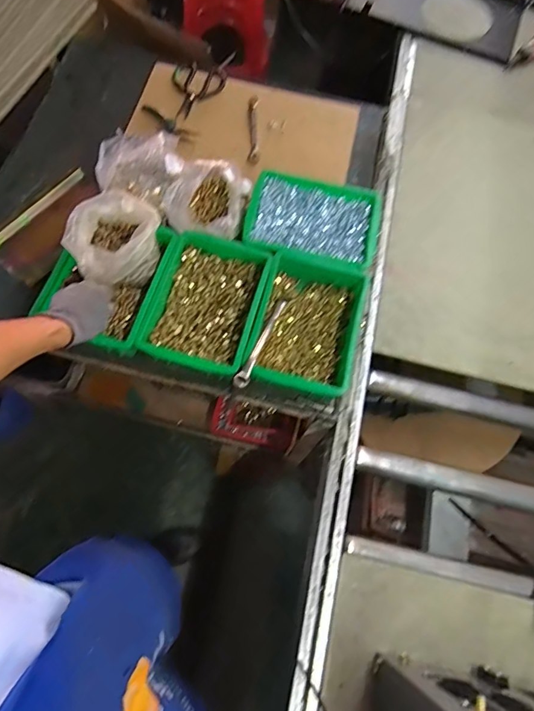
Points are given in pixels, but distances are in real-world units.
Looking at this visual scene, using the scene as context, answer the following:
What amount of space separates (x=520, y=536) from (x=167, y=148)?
4.004 feet

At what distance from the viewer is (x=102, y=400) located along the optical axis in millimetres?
1150

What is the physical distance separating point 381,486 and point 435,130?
2.910 ft

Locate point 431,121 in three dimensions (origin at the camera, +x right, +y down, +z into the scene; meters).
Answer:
(0.398, -0.568, 1.067)

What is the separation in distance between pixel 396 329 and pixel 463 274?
204 mm

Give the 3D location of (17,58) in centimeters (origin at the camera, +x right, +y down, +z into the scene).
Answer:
(-55.5, -66.0, 96.0)

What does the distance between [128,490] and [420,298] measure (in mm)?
1069

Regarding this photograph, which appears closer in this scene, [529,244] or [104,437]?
[529,244]

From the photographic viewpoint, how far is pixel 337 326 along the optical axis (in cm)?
83.0

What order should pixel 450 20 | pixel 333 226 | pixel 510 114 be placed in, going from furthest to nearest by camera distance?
pixel 450 20 → pixel 510 114 → pixel 333 226

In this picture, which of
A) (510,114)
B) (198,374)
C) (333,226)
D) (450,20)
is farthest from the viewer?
(450,20)

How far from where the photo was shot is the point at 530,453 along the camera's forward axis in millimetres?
1236

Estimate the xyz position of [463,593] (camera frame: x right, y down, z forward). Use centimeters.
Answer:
(30.4, 36.8, 70.8)

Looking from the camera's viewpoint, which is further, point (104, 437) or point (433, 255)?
point (104, 437)

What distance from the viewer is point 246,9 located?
5.640 ft

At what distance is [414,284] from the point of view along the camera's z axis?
90.4 centimetres

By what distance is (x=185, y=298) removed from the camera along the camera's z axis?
2.689 feet

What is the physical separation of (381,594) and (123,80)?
3.803 ft

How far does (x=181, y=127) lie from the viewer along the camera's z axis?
982mm

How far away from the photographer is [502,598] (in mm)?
711

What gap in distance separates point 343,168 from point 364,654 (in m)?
0.917

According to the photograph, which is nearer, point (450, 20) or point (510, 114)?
point (510, 114)

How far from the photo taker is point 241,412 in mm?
1115
